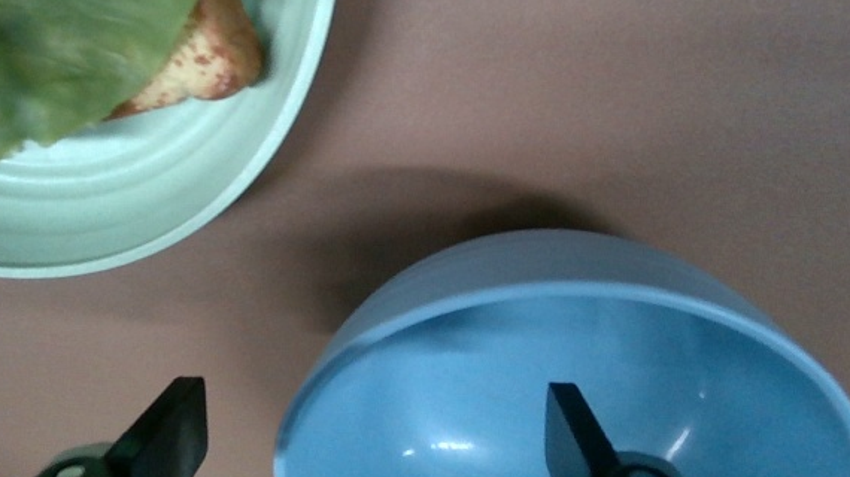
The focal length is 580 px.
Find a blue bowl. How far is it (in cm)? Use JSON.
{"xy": [410, 444], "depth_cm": 18.0}
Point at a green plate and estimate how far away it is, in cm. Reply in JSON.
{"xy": [96, 201], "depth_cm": 16.0}
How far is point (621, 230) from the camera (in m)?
0.16
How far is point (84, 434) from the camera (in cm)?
23.0
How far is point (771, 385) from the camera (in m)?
0.13
